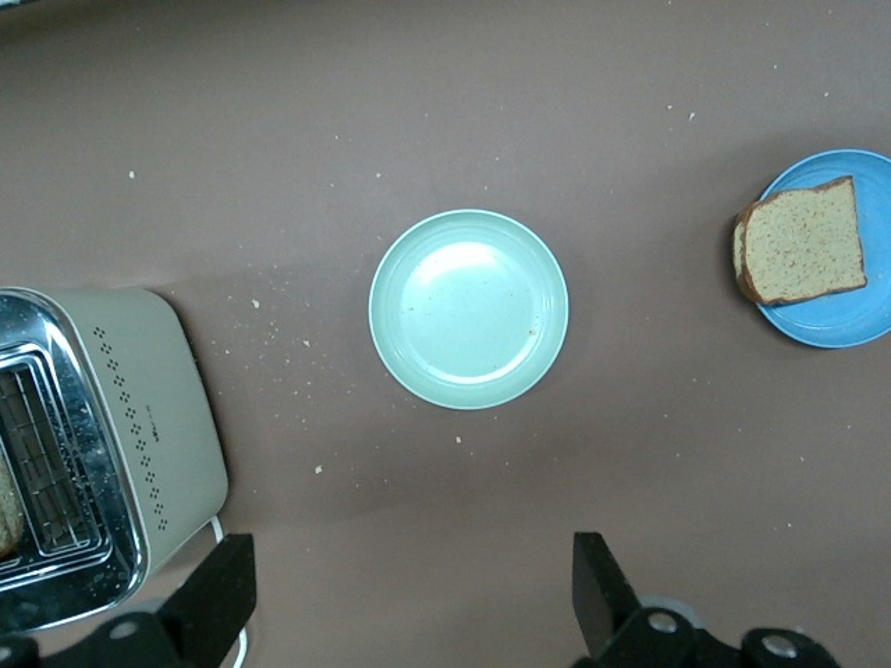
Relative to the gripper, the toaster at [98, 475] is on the left.
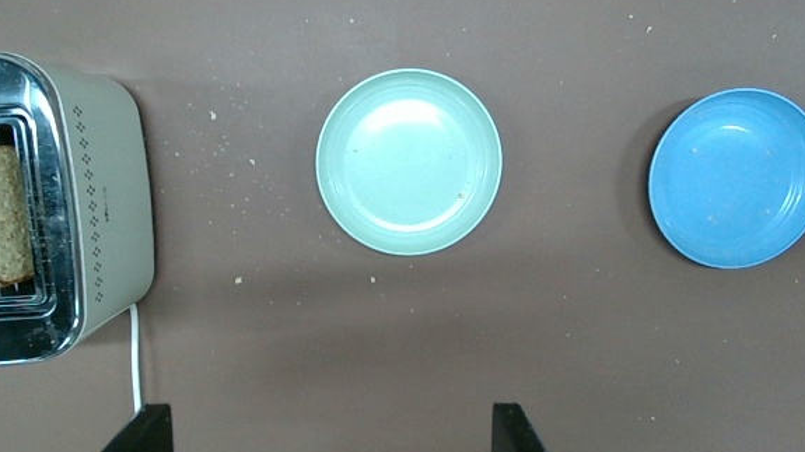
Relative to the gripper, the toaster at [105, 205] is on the left.
